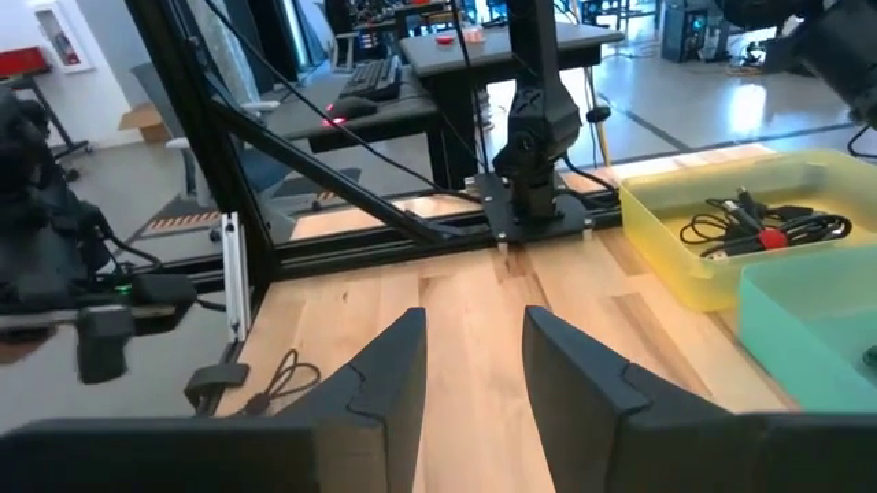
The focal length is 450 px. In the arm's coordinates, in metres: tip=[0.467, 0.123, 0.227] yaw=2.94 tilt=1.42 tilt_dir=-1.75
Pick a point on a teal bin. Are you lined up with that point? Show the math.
Teal bin: at (809, 293)
Spot straight below the gripper: below the picture
Gap right in the picture ≈ 0.284 m
Gap up in the picture ≈ 0.225 m
Picture right, in the arm's axes = (cos(yaw), sin(yaw)) = (cos(2.94), sin(2.94)) = (-0.980, 0.200)
Picture up, in the arm's axes = (-sin(yaw), cos(yaw)) = (-0.200, -0.980)
Move = gap right × picture right + gap up × picture up = 0.284 × (-0.980, 0.200) + 0.225 × (-0.200, -0.980) = (-0.323, -0.164) m
Target = tip + move = (0.467, 0.123) + (-0.323, -0.164) = (0.144, -0.041) m
Length of the move = √((-0.323)² + (-0.164)²) = 0.362 m
Lined up (within 0.02 m)? 0.362 ≥ 0.02, so no
